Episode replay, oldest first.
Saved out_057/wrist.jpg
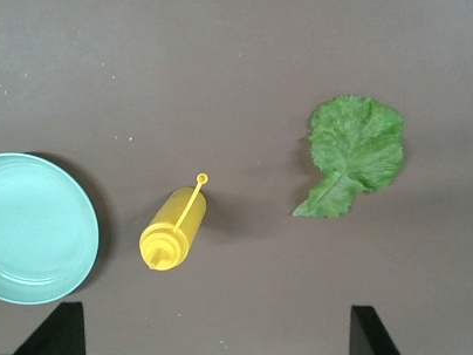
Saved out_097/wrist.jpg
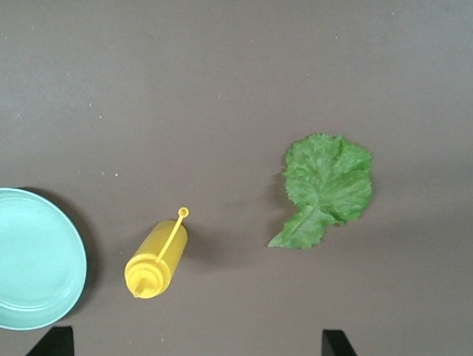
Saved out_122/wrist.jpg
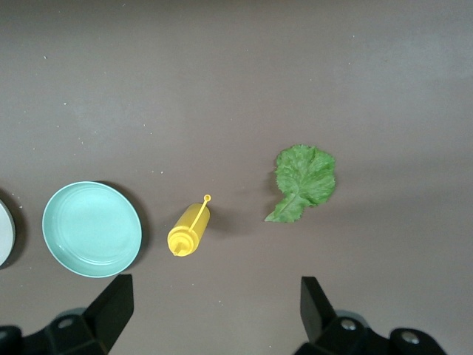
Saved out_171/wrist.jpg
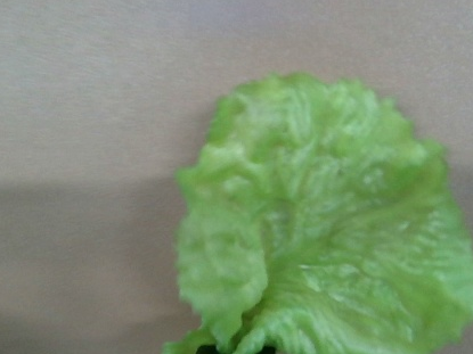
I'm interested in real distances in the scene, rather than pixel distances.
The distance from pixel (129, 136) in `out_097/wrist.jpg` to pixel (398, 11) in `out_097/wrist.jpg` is 36.6 centimeters.
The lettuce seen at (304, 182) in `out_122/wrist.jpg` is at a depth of 54.0 centimeters.
